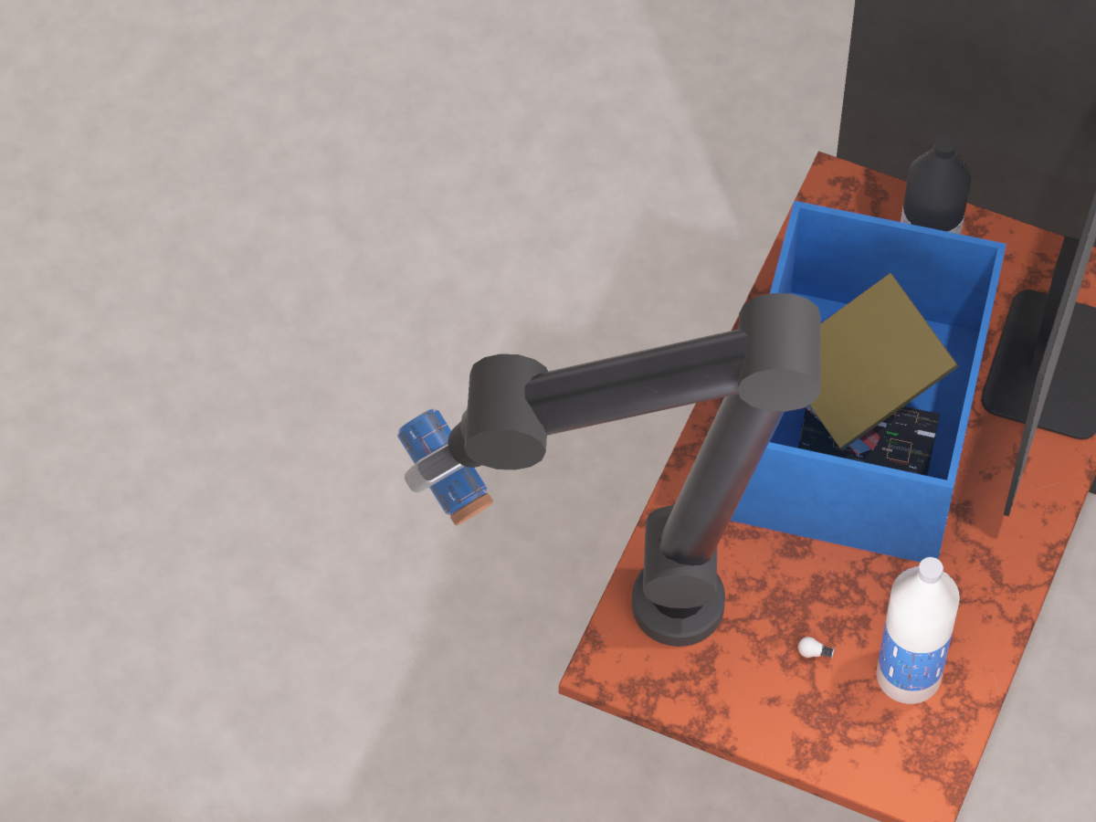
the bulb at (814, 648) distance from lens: 4.07 m
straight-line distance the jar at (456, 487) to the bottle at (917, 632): 0.63 m
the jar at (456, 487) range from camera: 3.80 m
